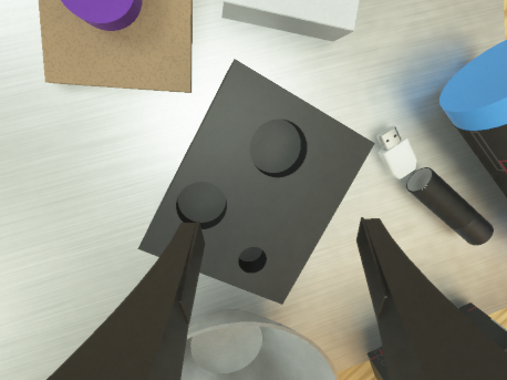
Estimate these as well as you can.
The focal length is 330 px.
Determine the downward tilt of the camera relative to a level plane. 74°
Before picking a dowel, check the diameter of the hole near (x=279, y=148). 28 millimetres
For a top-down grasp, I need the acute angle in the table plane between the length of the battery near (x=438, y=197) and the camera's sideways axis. 38°
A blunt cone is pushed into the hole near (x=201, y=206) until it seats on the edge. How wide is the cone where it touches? 23 millimetres
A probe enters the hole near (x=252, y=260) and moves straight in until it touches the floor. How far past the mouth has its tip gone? 13 millimetres
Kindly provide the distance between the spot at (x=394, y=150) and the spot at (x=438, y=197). 44 millimetres
